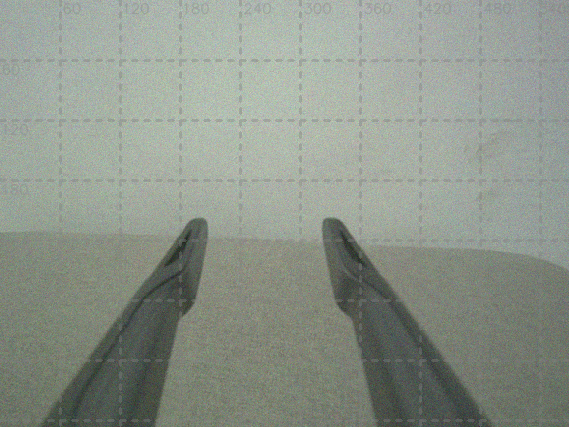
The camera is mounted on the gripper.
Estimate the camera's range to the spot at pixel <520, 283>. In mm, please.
Around 369 mm.

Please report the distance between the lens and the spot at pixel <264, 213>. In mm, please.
Around 663 mm.

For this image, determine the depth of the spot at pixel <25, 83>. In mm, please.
Around 596 mm.

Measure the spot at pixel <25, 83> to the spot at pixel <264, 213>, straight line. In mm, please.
Around 627 mm.

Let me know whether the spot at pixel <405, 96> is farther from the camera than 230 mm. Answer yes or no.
Yes.

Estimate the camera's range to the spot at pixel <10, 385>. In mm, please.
Around 224 mm.

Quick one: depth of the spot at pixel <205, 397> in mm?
Around 224 mm.

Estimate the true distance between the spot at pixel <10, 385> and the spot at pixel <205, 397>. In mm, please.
Around 176 mm.

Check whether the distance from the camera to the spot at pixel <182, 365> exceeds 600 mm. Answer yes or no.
No.

